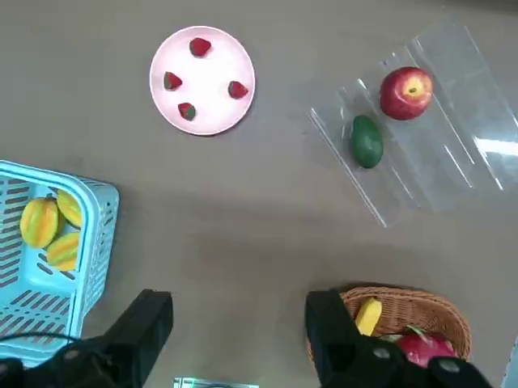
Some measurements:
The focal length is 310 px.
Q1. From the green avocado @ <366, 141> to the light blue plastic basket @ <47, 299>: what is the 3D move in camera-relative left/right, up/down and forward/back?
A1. left 62.4 centimetres, down 30.8 centimetres and forward 7.4 centimetres

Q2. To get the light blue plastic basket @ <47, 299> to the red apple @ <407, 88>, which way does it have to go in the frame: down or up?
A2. up

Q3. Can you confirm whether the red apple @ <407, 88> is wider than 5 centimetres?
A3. yep

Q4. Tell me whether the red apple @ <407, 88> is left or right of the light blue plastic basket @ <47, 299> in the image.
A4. right

